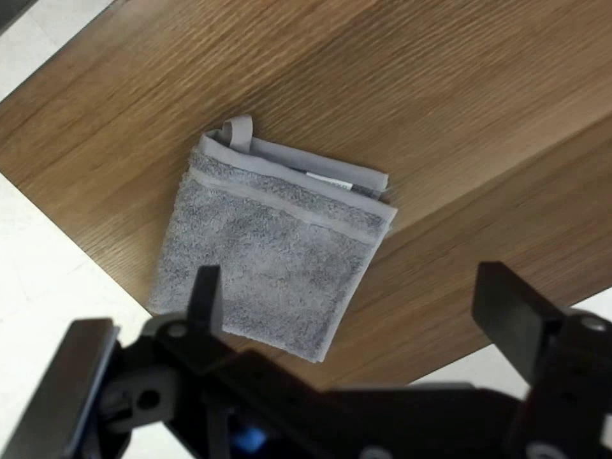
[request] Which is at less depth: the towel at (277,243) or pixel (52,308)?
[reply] the towel at (277,243)
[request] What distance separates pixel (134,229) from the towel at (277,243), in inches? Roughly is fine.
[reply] 5 inches
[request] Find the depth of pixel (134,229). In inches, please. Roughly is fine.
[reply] 16 inches
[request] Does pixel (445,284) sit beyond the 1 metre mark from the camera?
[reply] no
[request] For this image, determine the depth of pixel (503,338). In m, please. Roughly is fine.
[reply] 0.15 metres
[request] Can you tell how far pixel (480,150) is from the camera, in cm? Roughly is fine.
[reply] 40 centimetres
